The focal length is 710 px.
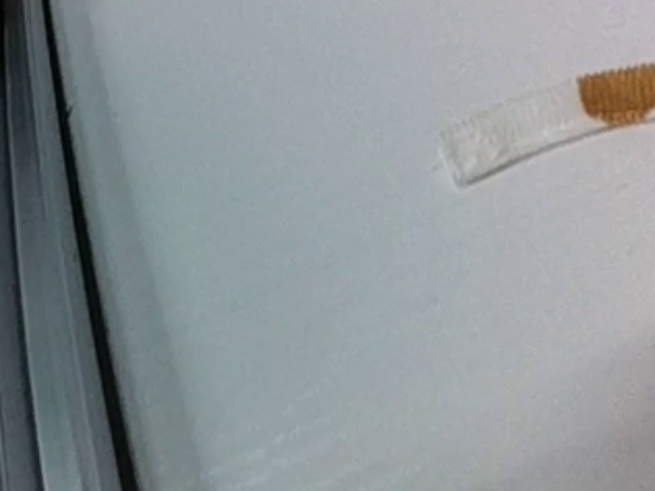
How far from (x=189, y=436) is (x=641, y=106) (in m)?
0.102

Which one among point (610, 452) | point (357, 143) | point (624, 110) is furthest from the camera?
point (357, 143)

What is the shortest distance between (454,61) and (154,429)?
9.7cm

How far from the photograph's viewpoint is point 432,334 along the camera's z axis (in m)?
0.118

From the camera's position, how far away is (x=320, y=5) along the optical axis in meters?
0.172

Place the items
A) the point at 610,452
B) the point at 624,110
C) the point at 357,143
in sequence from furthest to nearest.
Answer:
1. the point at 357,143
2. the point at 624,110
3. the point at 610,452

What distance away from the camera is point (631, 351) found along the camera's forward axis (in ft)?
0.346

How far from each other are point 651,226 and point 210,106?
0.102 metres

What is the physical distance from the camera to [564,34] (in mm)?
142

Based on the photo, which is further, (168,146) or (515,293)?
(168,146)

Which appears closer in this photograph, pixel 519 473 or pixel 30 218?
pixel 519 473

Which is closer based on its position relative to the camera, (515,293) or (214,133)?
(515,293)

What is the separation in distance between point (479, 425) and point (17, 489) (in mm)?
83

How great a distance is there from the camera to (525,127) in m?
0.130

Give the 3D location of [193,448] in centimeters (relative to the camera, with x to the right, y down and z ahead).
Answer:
(-2.3, 3.6, 12.1)

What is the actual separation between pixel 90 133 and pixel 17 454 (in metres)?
0.089

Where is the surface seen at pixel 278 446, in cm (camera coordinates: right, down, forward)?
(-0.8, 3.4, 11.6)

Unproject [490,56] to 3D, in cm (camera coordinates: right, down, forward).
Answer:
(3.5, -3.9, 14.5)

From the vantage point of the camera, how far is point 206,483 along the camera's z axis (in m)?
0.116

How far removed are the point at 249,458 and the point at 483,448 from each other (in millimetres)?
39

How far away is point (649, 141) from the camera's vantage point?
0.404ft

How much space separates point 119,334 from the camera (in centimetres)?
13.8

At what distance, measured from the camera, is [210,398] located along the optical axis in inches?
4.91
